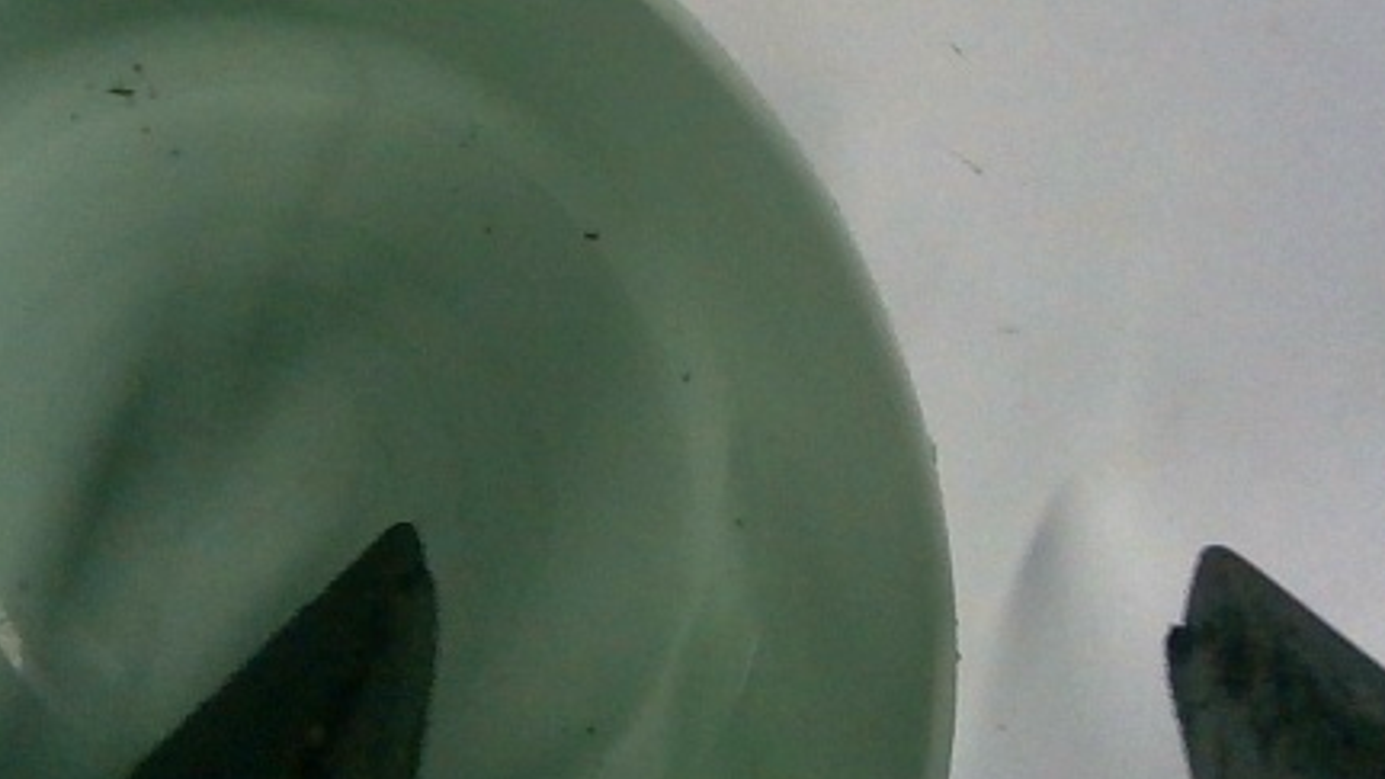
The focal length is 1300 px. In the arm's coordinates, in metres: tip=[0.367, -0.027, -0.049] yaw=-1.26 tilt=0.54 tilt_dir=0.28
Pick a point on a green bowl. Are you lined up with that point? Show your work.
Green bowl: at (245, 283)
Going straight down, the gripper lands at: (782, 536)
Gap right in the picture ≈ -0.053 m
Gap up in the picture ≈ 0.022 m
Picture right, in the arm's axes = (cos(yaw), sin(yaw)) = (cos(-1.26), sin(-1.26)) = (0.306, -0.952)
Picture up, in the arm's axes = (-sin(yaw), cos(yaw)) = (0.952, 0.306)
Move = gap right * picture right + gap up * picture up = -0.053 * (0.306, -0.952) + 0.022 * (0.952, 0.306) = (0.005, 0.057) m
Goal = tip + move = (0.367, -0.027) + (0.005, 0.057) = (0.372, 0.030) m
Distance to move = sqrt(0.005^2 + 0.057^2) = 0.057 m
Lined up (within 0.02 m)? 0.057 >= 0.02, so no
